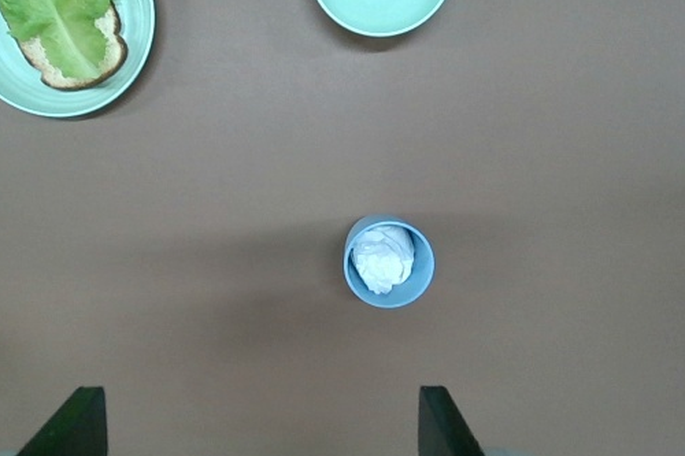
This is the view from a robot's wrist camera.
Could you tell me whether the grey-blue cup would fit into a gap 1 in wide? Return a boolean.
false

